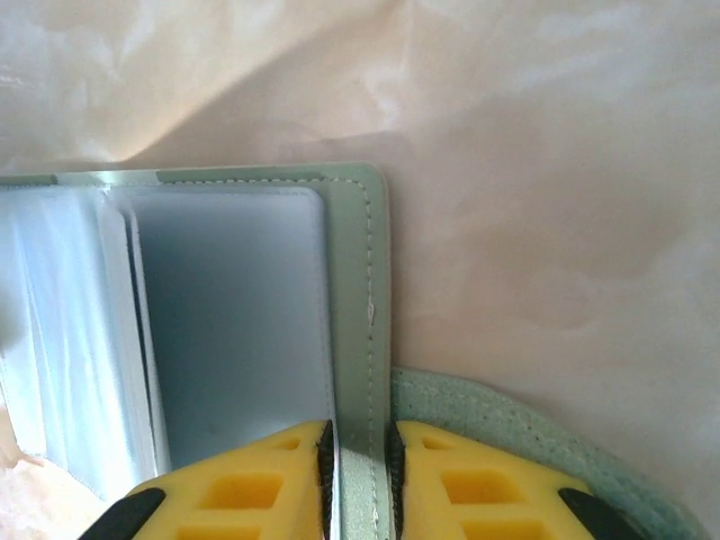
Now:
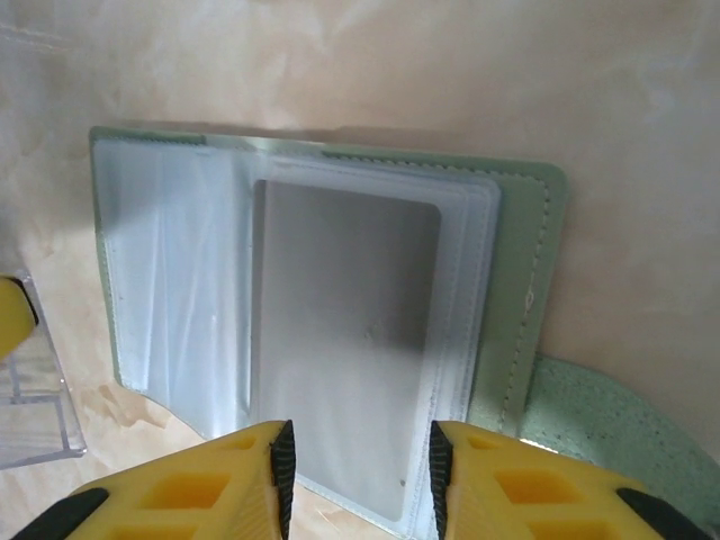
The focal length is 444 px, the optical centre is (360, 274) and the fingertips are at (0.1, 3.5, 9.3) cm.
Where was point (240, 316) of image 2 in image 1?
[113, 357]
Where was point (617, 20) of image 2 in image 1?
[344, 35]
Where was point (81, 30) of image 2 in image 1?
out of view
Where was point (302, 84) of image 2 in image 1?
[103, 112]
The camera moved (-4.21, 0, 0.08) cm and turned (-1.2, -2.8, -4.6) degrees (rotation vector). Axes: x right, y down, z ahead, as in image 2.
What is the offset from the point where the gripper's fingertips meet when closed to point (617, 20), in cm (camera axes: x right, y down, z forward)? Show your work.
Match in image 1: (344, 35)
Lens distortion: small
Without the rotation = (344, 35) rotated by (1.2, 2.8, 4.6) degrees = (385, 23)
Parallax in x = 385 - 617 = -232 px
Pixels from centre = 385 - 360 = 25 px
Depth = (focal length * move right - pixels from centre * move ahead) / parallax = (444 * (-4.21) - 25 * 0.08) / (-232) = (-1869.24 - 2) / (-232) = -1871.24 / (-232) = 8.1 cm
Right of the camera = (x - centre x) * depth / focal length = (617 - 360) * 8.1 / 444 = 4.7 cm
Down from the camera = (y - centre y) * depth / focal length = (20 - 274) * 8.1 / 444 = -4.6 cm
From the fingertips = (right, down, depth) - fingertips = (4.7, -4.6, 8.1) - (0.1, 3.5, 9.3) = (4.6, -8.1, -1.2) cm
Between the fingers? no
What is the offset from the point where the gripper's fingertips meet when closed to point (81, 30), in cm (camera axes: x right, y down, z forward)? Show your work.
Match in image 1: out of view, so can't triangulate
Depth by eye: about 15.6 cm
Right of the camera: about -9.9 cm
Down from the camera: about -8.7 cm
From the fingertips = (right, down, depth) - fingertips = (-9.9, -8.7, 15.6) - (0.1, 3.5, 9.3) = (-10.0, -12.2, 6.3) cm
Between the fingers? no
